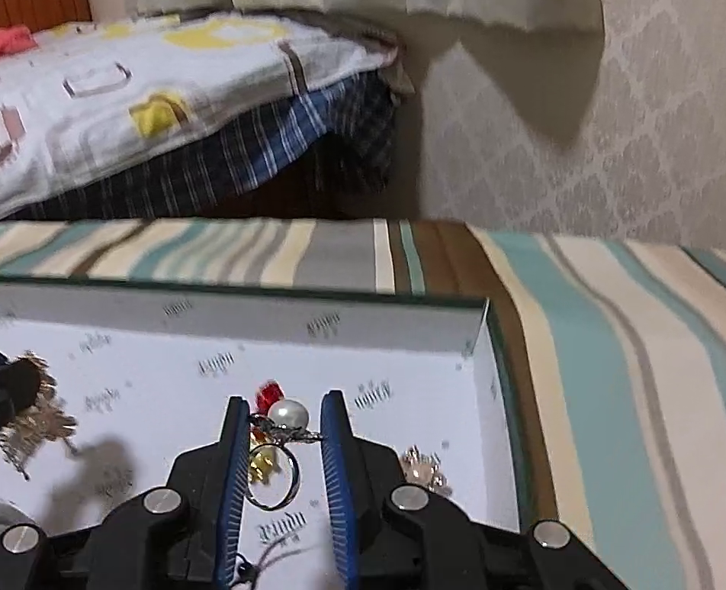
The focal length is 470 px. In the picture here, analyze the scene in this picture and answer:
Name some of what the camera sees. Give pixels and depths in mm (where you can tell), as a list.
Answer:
- chain (36, 420)
- tray (481, 340): 210 mm
- pearl ring (277, 458)

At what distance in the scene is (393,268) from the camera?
27.6 cm

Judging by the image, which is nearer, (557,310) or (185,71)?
(557,310)

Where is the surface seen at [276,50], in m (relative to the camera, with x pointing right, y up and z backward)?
(-0.128, 0.399, -0.680)

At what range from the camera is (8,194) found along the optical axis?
0.447 metres

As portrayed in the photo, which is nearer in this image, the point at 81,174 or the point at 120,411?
the point at 120,411

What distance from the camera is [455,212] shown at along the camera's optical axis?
906 millimetres

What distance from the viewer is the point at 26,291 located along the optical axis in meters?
0.215

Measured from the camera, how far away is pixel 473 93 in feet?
2.421

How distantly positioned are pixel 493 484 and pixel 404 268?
5.68 inches

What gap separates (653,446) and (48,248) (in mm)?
427

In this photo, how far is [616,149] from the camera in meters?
0.602

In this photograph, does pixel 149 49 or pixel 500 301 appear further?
pixel 149 49

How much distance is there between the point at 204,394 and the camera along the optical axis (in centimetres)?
20.0

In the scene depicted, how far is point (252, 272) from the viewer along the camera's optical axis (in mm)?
261

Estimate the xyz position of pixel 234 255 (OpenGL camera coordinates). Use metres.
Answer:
(-0.081, 0.025, -0.288)

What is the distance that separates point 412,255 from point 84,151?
476 mm

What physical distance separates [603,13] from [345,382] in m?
0.636
